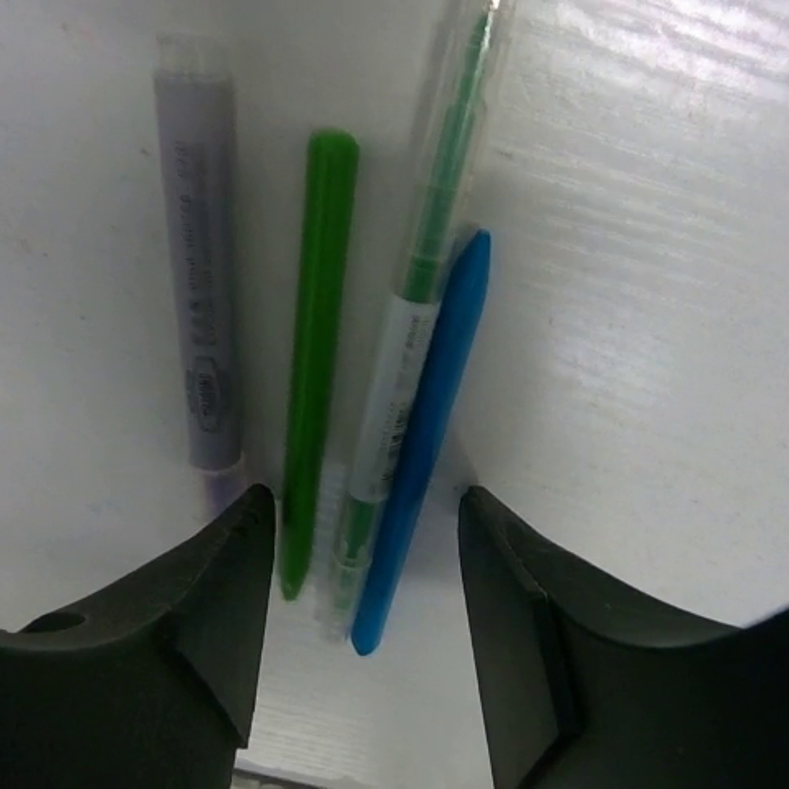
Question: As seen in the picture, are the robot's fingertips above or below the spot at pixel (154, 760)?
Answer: The robot's fingertips appear above the spot at pixel (154, 760) in the picture.

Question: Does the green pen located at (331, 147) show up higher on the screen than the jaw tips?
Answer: Yes.

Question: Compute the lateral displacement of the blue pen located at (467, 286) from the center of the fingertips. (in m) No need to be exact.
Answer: I'd say 0.02 m right.

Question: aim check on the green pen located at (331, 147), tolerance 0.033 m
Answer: No.

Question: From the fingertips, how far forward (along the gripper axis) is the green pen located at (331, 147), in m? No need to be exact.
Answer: Estimated 0.02 m.

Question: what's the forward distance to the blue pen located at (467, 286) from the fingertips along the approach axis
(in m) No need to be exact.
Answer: Around 0.01 m forward.

